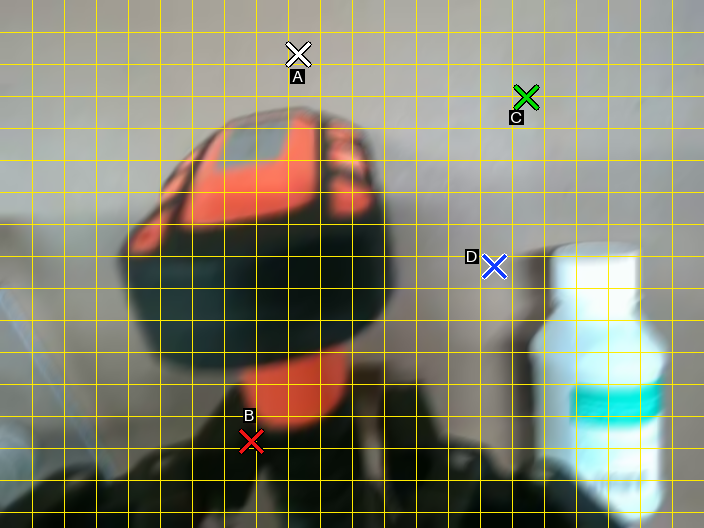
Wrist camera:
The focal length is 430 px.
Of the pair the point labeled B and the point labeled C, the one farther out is the point labeled C.
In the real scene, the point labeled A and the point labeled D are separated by 5 inches, point to point.
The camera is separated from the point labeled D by 7 inches.
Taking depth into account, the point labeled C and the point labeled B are 6 inches apart.
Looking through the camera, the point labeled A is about 7 inches away.
